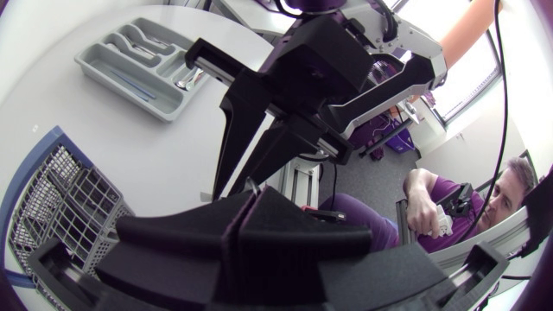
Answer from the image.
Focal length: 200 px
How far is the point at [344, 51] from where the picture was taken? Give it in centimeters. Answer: 9.4cm.
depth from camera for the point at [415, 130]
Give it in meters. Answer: 2.657m.
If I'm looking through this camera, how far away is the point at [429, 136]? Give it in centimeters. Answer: 262.6cm.
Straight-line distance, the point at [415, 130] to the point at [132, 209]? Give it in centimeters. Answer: 364.7cm.
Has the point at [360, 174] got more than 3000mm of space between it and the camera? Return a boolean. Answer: False
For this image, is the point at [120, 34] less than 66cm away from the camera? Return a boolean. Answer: True
